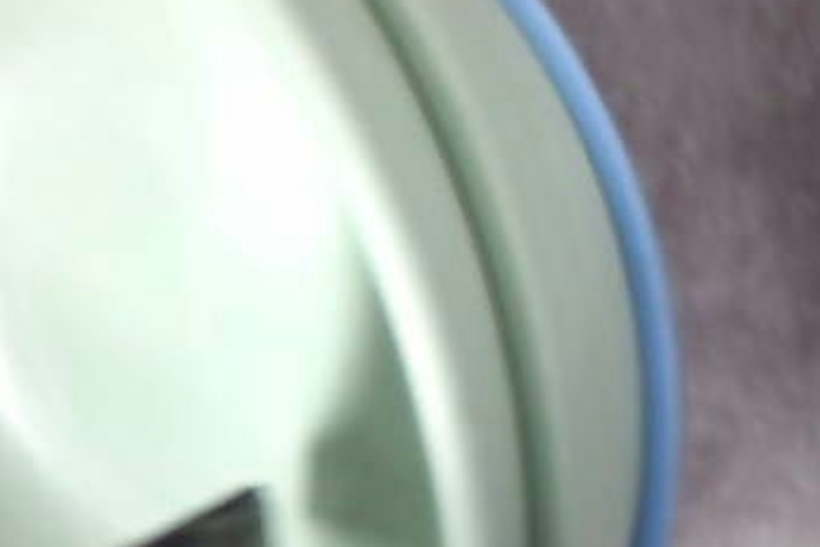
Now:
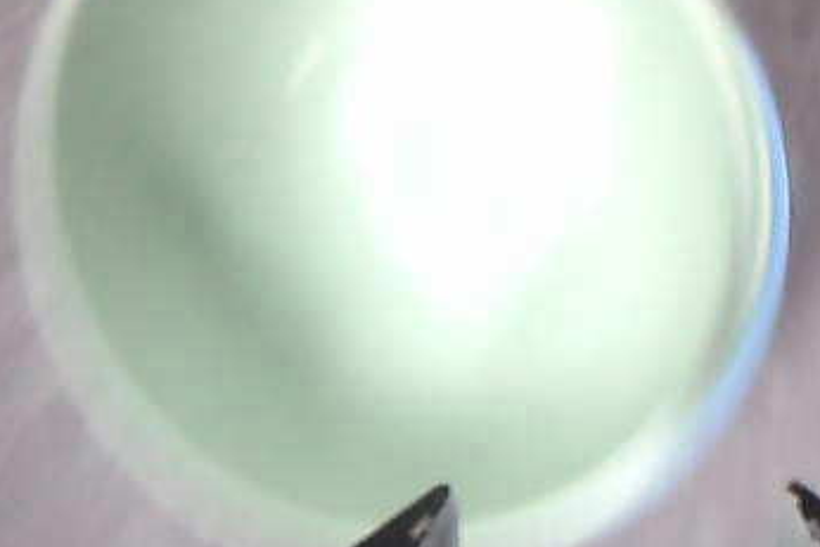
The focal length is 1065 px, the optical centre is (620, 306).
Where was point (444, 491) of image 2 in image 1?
on the gripper
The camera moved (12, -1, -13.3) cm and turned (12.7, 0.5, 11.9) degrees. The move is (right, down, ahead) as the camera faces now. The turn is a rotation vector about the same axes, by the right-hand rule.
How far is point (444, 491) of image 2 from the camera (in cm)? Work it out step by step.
Same point in image 1: it moves with the camera, so can't triangulate
Estimated depth ≈ 12.8 cm
